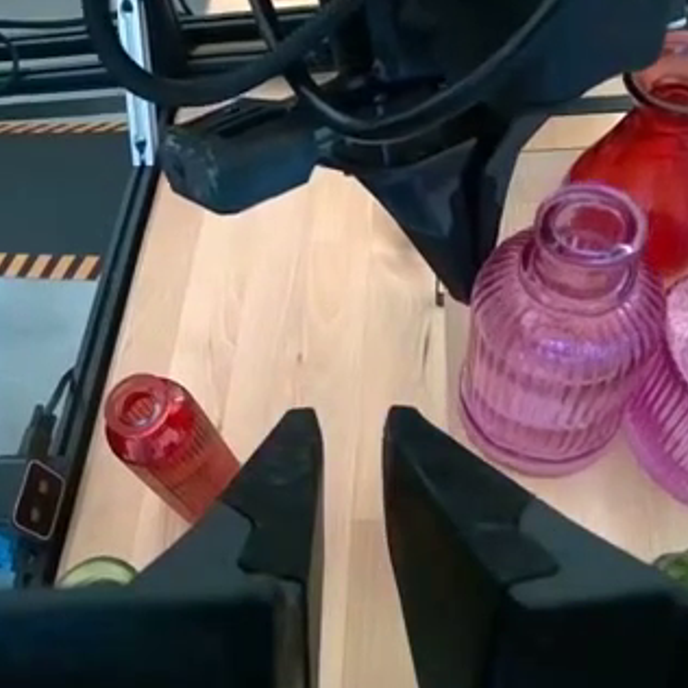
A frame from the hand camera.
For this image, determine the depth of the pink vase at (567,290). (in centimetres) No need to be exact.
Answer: 23
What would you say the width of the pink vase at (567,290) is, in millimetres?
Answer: 61
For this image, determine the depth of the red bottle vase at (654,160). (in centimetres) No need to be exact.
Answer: 29
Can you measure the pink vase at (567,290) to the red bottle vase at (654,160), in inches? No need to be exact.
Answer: 4
